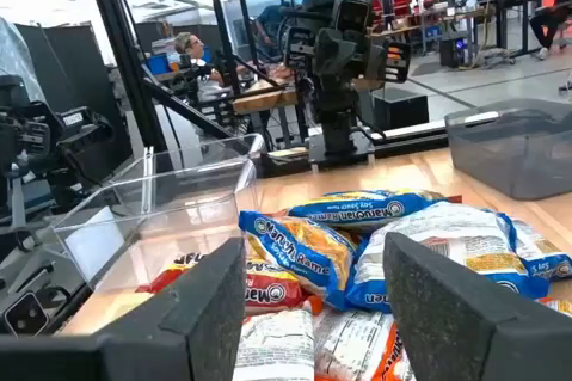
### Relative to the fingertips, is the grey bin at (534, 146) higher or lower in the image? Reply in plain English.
The grey bin at (534, 146) is higher in the image.

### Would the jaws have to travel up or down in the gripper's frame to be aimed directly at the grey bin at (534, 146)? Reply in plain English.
You'd move down.

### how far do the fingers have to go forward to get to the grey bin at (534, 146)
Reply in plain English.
Roughly 339 millimetres.

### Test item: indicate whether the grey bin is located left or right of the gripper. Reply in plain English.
Hmm, right.

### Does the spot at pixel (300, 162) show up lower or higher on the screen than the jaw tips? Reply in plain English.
In the picture, the spot at pixel (300, 162) appears higher than the jaw tips.

